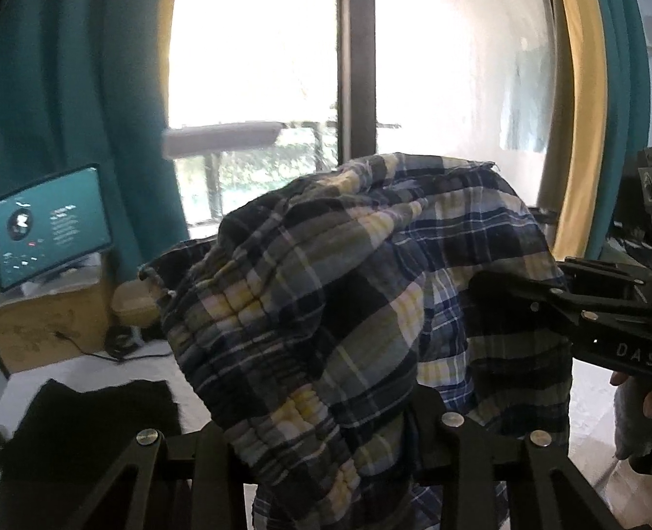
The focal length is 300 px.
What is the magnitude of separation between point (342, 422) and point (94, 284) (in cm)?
42.3

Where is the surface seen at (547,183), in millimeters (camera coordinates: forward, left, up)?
(693, -655, 260)

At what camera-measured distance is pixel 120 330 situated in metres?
0.378

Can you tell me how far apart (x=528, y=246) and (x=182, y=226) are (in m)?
0.507

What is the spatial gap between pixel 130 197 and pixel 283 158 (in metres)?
0.322

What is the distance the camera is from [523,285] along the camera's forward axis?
0.406 ft

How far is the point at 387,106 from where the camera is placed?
1.943 feet

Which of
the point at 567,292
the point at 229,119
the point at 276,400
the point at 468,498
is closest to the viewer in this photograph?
the point at 468,498

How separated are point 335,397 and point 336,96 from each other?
0.657 m

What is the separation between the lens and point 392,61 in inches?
21.55

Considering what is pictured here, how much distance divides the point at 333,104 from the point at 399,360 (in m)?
0.643

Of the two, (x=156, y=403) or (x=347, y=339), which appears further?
(x=156, y=403)

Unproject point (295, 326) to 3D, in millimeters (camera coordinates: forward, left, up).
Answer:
(67, 7, -14)

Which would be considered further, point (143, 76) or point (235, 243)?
point (143, 76)

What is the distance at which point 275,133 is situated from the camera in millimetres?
356

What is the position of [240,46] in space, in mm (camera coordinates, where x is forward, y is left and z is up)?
(473, 179, 447)

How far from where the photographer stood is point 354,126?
0.575m

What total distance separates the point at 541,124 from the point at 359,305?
1.028 meters

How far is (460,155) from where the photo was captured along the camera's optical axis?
69.8 centimetres

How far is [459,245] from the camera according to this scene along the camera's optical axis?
14.1cm

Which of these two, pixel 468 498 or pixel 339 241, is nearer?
pixel 468 498

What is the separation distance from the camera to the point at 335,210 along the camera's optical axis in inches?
2.90

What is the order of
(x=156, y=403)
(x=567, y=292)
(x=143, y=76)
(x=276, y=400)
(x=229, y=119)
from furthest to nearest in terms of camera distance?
(x=229, y=119), (x=143, y=76), (x=156, y=403), (x=567, y=292), (x=276, y=400)
